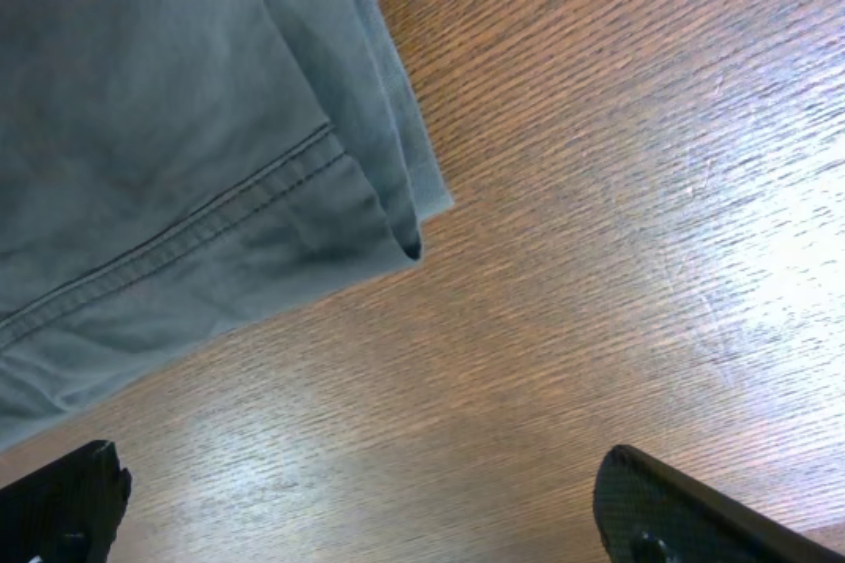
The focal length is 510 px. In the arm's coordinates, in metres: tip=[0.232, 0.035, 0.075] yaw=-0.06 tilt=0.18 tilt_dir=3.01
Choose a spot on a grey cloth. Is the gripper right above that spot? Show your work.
Grey cloth: pixel (148, 167)
Going straight down, the gripper lands at: (406, 280)
Error right in the picture ≈ -0.079 m
Error up in the picture ≈ 0.038 m
Picture right, in the arm's axes = (cos(yaw), sin(yaw)) = (cos(-0.06), sin(-0.06)) = (0.998, -0.060)
Picture up, in the arm's axes = (-sin(yaw), cos(yaw)) = (0.060, 0.998)
Move = error right × picture right + error up × picture up = -0.079 × (0.998, -0.060) + 0.038 × (0.060, 0.998) = (-0.077, 0.043) m
New position = tip + move = (0.232, 0.035) + (-0.077, 0.043) = (0.155, 0.078) m
Distance to move = √((-0.077)² + 0.043²) = 0.088 m
Lined up (within 0.02 m)? 0.088 ≥ 0.02, so no
